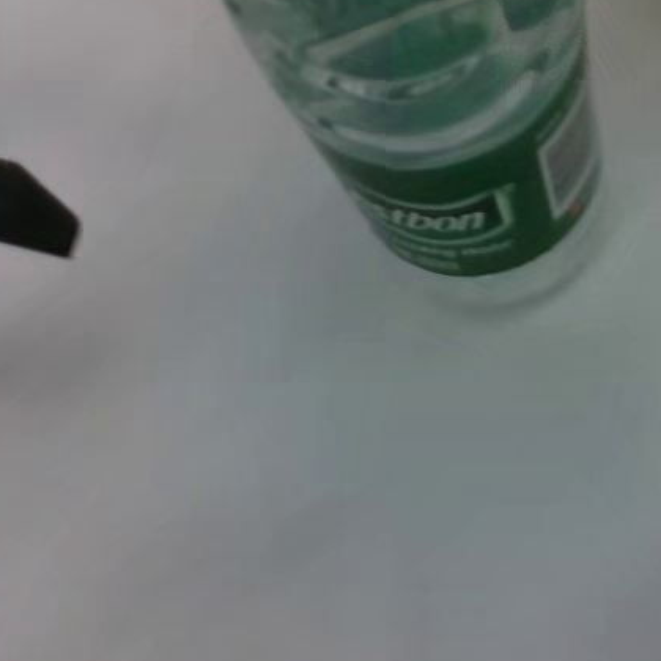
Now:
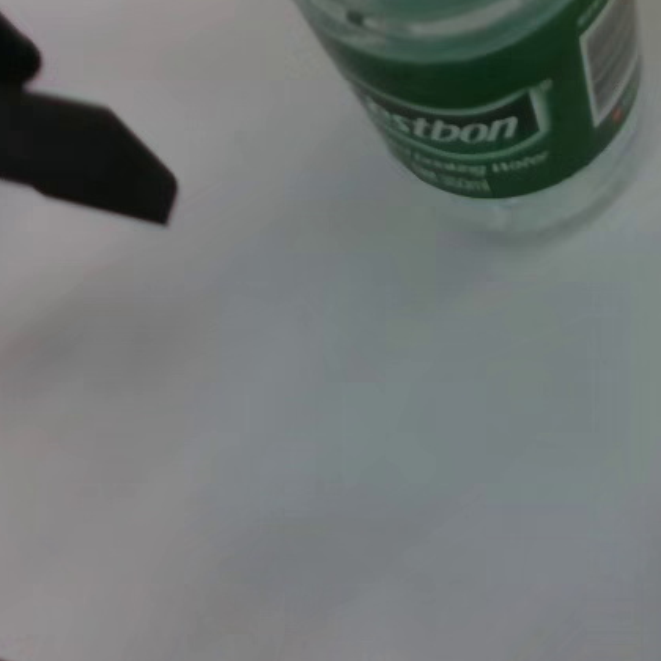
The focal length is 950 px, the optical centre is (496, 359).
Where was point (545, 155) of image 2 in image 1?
[510, 242]
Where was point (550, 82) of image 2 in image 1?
[512, 185]
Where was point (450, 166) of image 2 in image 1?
[424, 248]
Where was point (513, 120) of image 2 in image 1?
[480, 214]
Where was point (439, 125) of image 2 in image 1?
[414, 215]
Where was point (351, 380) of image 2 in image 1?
[328, 433]
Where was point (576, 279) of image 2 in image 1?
[540, 349]
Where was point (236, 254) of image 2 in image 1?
[227, 311]
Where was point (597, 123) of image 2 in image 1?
[556, 217]
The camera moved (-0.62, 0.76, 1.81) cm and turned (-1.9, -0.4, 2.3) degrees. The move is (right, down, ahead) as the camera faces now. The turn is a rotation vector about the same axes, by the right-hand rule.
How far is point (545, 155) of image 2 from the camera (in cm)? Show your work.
Match in image 1: (510, 242)
Lens distortion: small
Corrected for the turn = (510, 242) rotated by (1.9, 0.4, -2.3) degrees = (511, 209)
Shift in y = 209 - 155 = 54 px
Pixels from centre = 209 - 359 = -150 px
Depth = (focal length * move down - pixels from centre * move ahead) / shift = (950 * 0.76 - (-150) * 1.81) / 54 = (722 - (-271.5)) / 54 = 993.5 / 54 = 18.4 cm
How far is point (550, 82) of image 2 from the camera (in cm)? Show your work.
Match in image 1: (512, 185)
Lens distortion: small
Corrected for the turn = (512, 185) rotated by (1.9, 0.4, -2.3) degrees = (511, 152)
Shift in y = 152 - 82 = 70 px
Pixels from centre = 152 - 359 = -207 px
Depth = (focal length * move down - pixels from centre * move ahead) / shift = (950 * 0.76 - (-207) * 1.81) / 70 = (722 - (-374.67)) / 70 = 1096.67 / 70 = 15.7 cm
